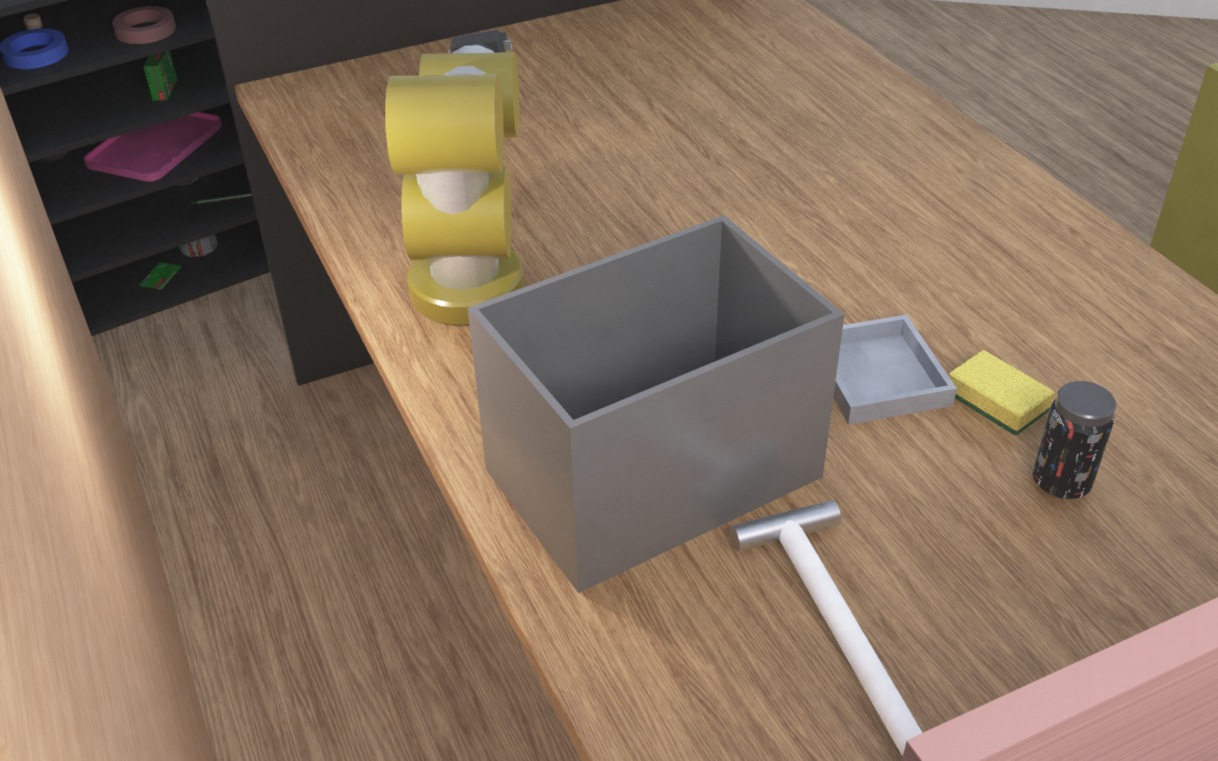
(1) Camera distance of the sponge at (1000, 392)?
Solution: Approximately 1.40 m
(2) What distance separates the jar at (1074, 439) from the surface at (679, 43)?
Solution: Approximately 1.12 m
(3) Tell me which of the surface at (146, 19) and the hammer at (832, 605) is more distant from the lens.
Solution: The surface at (146, 19)
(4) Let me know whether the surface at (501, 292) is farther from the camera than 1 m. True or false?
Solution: True
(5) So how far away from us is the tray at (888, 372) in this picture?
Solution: Approximately 1.47 m
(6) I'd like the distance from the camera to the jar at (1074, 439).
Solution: Approximately 1.26 m
